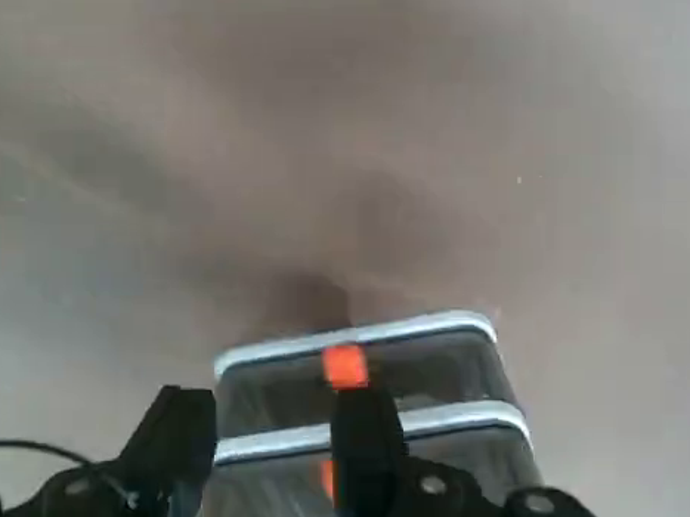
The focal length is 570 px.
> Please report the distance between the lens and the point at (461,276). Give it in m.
0.245 m, roughly.
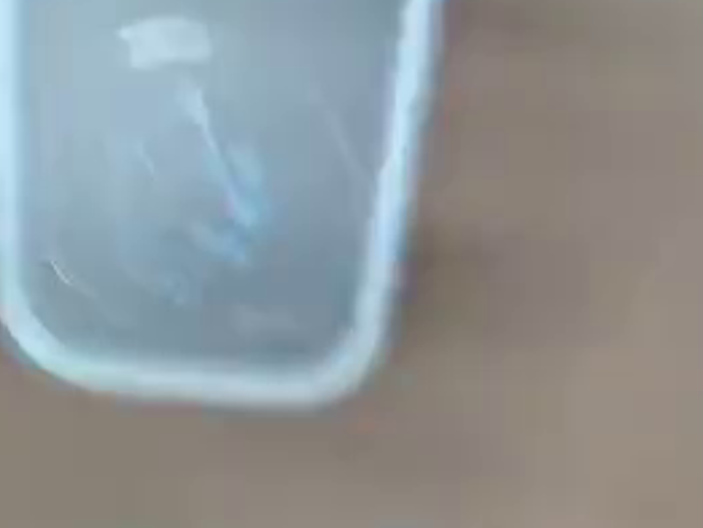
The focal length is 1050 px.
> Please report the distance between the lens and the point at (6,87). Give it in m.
0.275 m, roughly.
